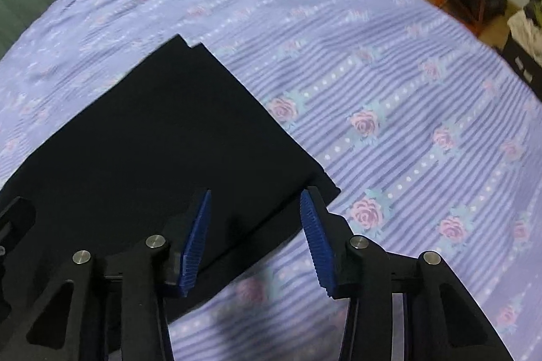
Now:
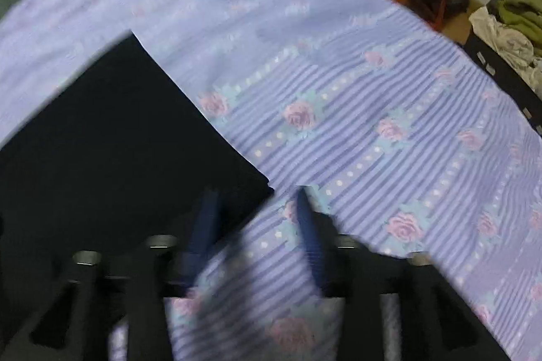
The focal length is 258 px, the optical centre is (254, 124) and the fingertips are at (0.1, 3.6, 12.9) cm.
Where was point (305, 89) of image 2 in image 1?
[370, 98]
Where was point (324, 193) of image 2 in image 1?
[386, 196]
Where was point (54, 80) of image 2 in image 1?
[111, 77]
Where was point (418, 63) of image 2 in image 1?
[467, 75]
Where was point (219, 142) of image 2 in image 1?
[289, 144]
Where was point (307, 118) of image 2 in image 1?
[372, 125]
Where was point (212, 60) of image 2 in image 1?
[280, 66]
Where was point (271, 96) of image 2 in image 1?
[338, 103]
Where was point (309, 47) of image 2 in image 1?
[371, 57]
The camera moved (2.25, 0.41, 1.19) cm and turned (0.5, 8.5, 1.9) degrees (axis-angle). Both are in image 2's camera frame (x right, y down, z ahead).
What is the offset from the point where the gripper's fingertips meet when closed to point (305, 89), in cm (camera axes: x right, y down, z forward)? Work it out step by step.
Same point in image 1: (370, 98)
Lens distortion: too large to triangulate
Depth ≈ 17.9 cm
Right of the camera = (x − centre x) × depth / focal length = (305 − 254) × 17.9 / 258 = 3.5 cm
Down from the camera = (y − centre y) × depth / focal length = (89 − 124) × 17.9 / 258 = -2.4 cm
Offset = (right, down, depth) − fingertips = (3.5, -2.4, 17.9) − (0.1, 3.6, 12.9) = (3.4, -6.0, 5.0) cm
Would the fingertips close on that exact spot? no
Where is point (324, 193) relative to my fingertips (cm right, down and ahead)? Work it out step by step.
Same point in image 1: (386, 196)
Lens distortion: too large to triangulate
Depth ≈ 13.8 cm
Right of the camera ≈ 3.9 cm
Down from the camera ≈ 3.9 cm
Offset = (right, down, depth) − fingertips = (3.9, 3.9, 13.8) − (0.1, 3.6, 12.9) = (3.8, 0.3, 0.9) cm
Would the fingertips close on that exact spot? maybe
